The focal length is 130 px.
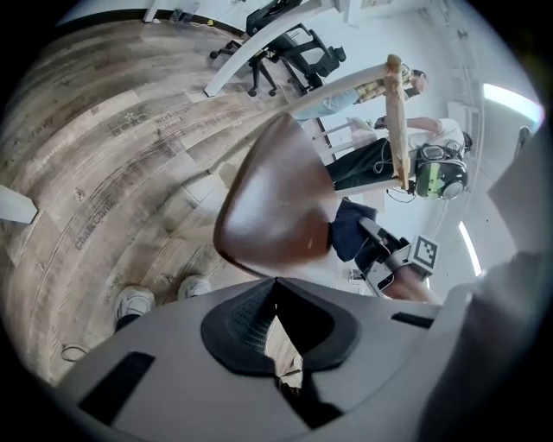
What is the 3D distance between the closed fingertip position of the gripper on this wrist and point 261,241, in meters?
0.046

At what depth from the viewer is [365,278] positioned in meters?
0.222

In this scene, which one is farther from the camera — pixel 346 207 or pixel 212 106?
pixel 212 106

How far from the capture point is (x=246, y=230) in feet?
0.415

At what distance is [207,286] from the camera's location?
0.435m

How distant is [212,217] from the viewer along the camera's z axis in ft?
1.654

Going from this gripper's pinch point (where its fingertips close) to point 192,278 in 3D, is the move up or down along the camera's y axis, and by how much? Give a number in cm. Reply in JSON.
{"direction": "down", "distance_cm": 16.8}

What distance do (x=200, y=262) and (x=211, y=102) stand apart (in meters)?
0.787

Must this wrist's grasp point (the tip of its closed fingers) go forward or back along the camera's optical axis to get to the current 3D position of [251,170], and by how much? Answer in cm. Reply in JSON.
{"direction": "forward", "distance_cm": 3.0}

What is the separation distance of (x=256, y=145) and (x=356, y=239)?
0.939ft

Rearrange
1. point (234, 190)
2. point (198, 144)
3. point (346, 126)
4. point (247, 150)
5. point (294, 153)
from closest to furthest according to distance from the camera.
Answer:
point (234, 190), point (294, 153), point (198, 144), point (247, 150), point (346, 126)

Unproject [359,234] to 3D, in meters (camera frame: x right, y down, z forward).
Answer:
(0.196, 0.041, 0.272)

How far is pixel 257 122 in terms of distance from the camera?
2.620ft

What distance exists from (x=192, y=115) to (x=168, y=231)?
519 millimetres

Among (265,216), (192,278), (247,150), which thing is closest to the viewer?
(265,216)

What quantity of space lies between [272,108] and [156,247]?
1331 mm

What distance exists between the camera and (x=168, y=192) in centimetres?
37.7

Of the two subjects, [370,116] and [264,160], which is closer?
[264,160]

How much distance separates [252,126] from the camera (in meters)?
0.753

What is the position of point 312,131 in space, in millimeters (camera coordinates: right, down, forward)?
(610, -1396, 1856)

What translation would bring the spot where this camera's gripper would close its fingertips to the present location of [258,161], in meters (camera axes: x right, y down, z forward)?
(-0.028, -0.122, 0.040)

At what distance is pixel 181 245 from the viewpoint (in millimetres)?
395

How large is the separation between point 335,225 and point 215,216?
450mm

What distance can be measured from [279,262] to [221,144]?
25.08 inches

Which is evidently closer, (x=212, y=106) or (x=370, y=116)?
(x=212, y=106)

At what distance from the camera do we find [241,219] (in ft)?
0.403

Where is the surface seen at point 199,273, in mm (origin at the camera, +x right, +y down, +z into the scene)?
(-284, 212, 427)
